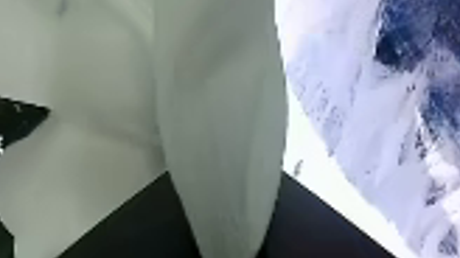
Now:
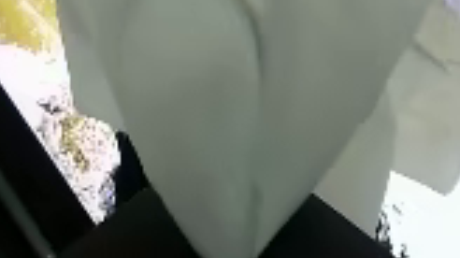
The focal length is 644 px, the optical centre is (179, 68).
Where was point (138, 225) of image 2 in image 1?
on the gripper
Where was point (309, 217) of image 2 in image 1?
on the gripper
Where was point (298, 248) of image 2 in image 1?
on the gripper
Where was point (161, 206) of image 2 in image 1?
on the gripper
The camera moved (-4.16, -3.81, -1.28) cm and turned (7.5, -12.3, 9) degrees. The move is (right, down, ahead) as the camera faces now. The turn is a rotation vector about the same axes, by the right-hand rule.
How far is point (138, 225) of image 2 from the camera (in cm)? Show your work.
In image 1: it moves with the camera, so can't triangulate
Estimated depth ~ 11.9 cm
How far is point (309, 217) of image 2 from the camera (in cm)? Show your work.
In image 1: it moves with the camera, so can't triangulate
Estimated depth ~ 12.4 cm
